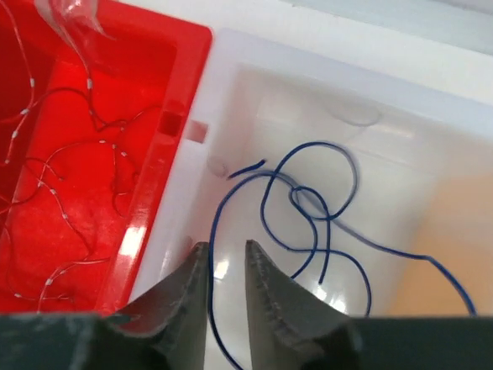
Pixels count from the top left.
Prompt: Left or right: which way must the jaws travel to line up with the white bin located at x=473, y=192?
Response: right

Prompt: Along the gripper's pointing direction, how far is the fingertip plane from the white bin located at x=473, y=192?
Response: approximately 1.6 cm

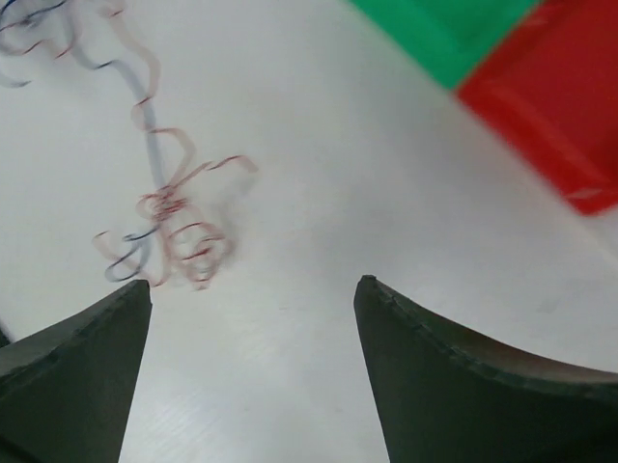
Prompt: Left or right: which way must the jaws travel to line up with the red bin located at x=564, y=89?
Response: right

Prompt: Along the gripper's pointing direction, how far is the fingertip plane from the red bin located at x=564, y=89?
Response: approximately 17.9 cm

